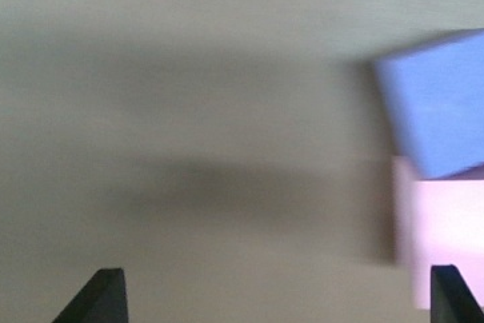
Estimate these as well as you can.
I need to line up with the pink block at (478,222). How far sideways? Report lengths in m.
right 0.090 m

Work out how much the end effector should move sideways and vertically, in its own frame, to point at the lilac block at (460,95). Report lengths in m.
right 0.080 m; up 0.046 m

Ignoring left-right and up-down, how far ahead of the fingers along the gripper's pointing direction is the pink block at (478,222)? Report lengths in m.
0.080 m

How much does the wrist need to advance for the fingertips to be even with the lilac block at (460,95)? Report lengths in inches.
3.2 in

